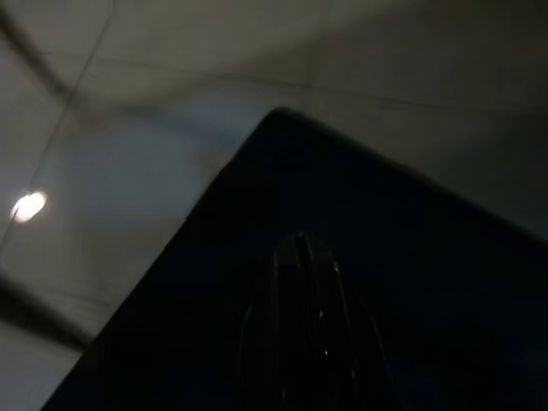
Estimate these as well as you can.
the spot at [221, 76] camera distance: 33.2 in
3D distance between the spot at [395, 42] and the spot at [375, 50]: 2.3 in
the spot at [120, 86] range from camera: 33.1 in
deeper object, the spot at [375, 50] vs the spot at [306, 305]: The spot at [375, 50]
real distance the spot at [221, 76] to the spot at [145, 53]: 8.3 in
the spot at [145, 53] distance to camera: 34.0 in
